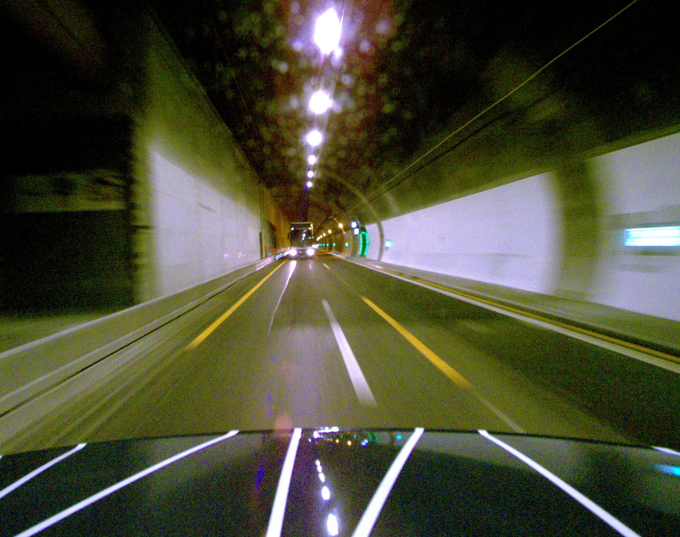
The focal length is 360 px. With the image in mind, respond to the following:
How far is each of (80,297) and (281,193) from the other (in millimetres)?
36706

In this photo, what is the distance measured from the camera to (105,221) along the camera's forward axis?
1008 centimetres

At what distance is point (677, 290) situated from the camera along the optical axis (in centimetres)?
655

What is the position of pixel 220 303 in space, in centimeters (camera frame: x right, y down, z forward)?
(-364, 103, 1036)

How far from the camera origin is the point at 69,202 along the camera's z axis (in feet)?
27.7

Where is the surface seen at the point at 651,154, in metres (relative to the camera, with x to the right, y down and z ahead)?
(5.16, -1.94, 6.68)

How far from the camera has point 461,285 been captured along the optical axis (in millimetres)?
12799

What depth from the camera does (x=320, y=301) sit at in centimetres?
1063

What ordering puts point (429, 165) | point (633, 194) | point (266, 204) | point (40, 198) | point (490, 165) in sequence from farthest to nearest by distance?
point (266, 204), point (429, 165), point (490, 165), point (40, 198), point (633, 194)

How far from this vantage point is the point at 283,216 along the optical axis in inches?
2583

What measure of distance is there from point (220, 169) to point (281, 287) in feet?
22.7

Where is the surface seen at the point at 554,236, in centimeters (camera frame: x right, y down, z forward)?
(510, -81, 945)

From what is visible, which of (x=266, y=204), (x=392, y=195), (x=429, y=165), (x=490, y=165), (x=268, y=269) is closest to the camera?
(x=490, y=165)

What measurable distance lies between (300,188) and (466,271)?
2837cm

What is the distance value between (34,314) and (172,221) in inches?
166

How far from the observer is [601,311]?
25.7 ft

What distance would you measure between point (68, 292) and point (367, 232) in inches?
1090

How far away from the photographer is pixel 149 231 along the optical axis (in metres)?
8.44

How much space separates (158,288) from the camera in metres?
8.75

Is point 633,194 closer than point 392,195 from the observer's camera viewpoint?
Yes

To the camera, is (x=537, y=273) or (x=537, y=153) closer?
(x=537, y=153)

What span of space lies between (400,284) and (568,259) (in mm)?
6044

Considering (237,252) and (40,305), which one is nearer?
(40,305)
